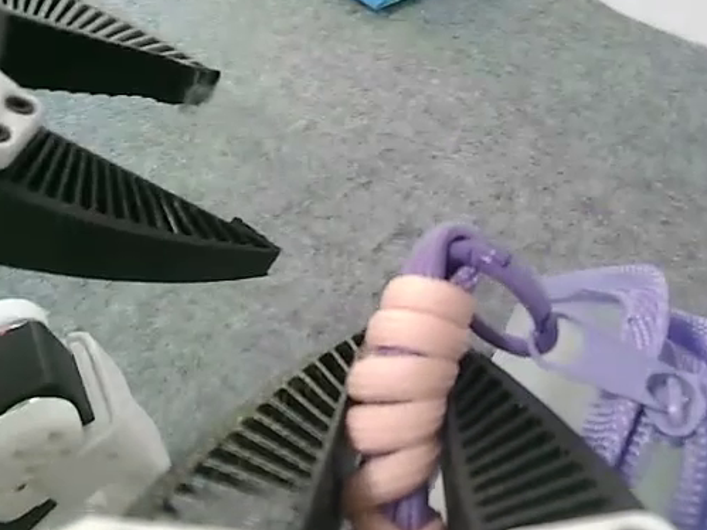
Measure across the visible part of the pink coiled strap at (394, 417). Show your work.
Real size ≈ 1.5 cm
Edges: (349, 412), (443, 423)
Size in pixels = sqrt((443 - 349)^2 + (423 - 412)^2) = 95 px
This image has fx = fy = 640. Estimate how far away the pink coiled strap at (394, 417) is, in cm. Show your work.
Depth = focal length * real size / size in pixels = 640 * 1.5 / 95 = 10.1 cm
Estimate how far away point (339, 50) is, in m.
0.537
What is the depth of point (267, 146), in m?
0.463
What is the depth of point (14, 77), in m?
0.181
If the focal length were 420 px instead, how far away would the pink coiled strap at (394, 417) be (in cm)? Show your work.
Depth = focal length * real size / size in pixels = 420 * 1.5 / 95 = 6.6 cm
